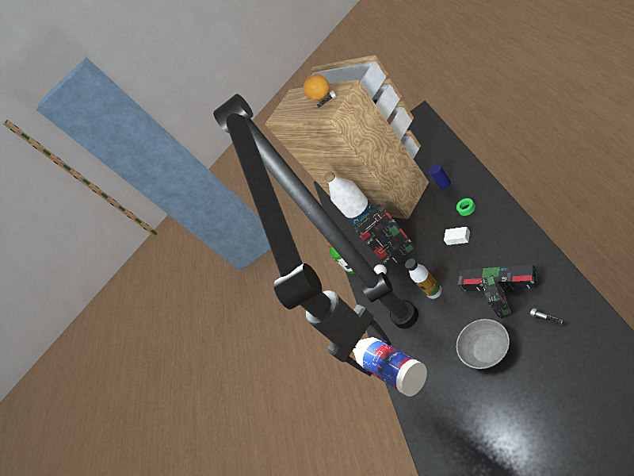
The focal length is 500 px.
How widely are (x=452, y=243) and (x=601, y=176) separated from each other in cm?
119.2

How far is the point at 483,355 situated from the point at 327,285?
1.686m

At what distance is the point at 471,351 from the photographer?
1.213 metres

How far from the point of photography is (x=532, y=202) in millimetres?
2343

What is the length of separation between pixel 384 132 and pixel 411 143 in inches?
6.10

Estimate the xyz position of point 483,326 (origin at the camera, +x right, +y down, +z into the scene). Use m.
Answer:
(0.409, 0.217, 1.216)

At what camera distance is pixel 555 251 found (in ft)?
4.078

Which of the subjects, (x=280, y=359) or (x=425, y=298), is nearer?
(x=425, y=298)

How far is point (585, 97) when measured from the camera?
252.9 cm

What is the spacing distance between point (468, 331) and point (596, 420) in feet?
1.086

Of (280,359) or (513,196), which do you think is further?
(280,359)

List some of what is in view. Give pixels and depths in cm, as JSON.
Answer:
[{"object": "cylinder", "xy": [440, 176], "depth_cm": 156.8}, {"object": "box", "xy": [496, 297], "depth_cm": 117.0}, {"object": "bottle", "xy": [391, 366], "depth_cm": 95.2}, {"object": "bolt", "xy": [538, 314], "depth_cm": 115.6}]

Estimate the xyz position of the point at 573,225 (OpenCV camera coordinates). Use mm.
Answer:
(1111, -53, 2146)

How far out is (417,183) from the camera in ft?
5.338

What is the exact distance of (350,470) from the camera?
6.865 ft

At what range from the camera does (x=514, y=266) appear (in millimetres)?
1243

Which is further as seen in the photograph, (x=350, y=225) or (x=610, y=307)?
(x=350, y=225)

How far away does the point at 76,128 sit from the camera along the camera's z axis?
8.602 feet
